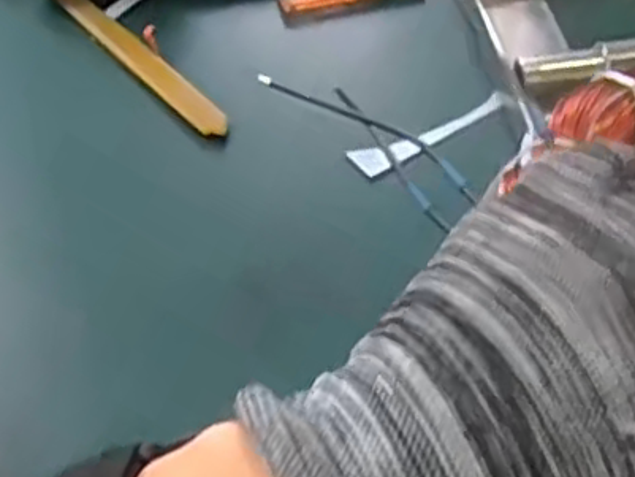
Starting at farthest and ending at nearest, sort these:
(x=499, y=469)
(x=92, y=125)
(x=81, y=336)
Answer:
(x=92, y=125) > (x=81, y=336) > (x=499, y=469)

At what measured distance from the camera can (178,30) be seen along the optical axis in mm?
562

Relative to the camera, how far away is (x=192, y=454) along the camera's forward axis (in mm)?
213

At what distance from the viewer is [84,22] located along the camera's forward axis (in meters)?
0.554

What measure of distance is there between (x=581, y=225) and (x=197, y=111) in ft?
1.068

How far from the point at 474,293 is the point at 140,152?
349 mm

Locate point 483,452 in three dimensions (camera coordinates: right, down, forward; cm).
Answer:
(3.2, 4.1, 18.4)

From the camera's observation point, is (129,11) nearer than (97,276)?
No

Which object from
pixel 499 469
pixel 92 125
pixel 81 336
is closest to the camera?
pixel 499 469

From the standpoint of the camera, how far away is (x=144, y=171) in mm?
520

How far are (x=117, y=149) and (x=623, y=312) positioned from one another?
0.382 m

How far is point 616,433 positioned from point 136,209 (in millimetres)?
373

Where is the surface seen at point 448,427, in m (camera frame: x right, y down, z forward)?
(0.025, 0.037, 0.188)

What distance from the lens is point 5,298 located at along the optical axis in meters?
0.468

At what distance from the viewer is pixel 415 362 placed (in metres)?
0.199

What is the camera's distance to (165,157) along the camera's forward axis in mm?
520

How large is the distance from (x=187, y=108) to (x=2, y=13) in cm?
15.5

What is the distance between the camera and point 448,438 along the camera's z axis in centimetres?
18.7

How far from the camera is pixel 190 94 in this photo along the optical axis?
0.508 meters

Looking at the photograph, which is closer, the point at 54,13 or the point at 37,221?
the point at 37,221

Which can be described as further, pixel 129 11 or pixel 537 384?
pixel 129 11

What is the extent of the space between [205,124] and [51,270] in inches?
4.08

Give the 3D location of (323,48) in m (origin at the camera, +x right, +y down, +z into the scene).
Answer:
(0.004, -0.109, 0.557)
